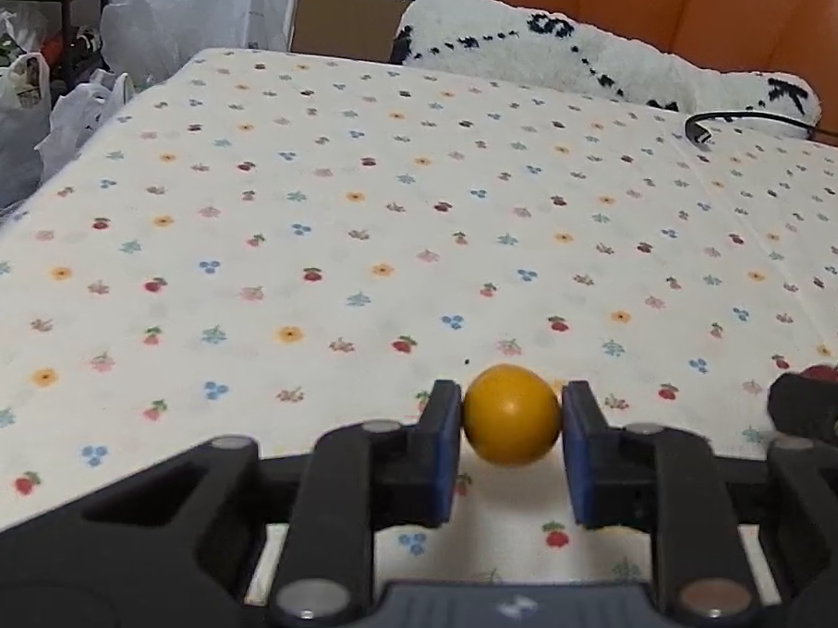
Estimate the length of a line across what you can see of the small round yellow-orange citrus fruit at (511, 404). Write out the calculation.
True size ≈ 2.3 cm
Edges: (511, 365), (511, 465)
Apparent size = 465 - 365 = 100 px
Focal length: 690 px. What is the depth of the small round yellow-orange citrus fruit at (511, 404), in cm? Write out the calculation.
Depth = focal length × true size / apparent size = 690 × 2.3 / 100 = 15.9 cm
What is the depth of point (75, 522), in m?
0.063
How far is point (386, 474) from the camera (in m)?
0.102
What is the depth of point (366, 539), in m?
0.073
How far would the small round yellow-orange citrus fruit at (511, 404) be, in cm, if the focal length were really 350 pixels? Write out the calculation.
Depth = focal length × true size / apparent size = 350 × 2.3 / 100 = 8.0 cm
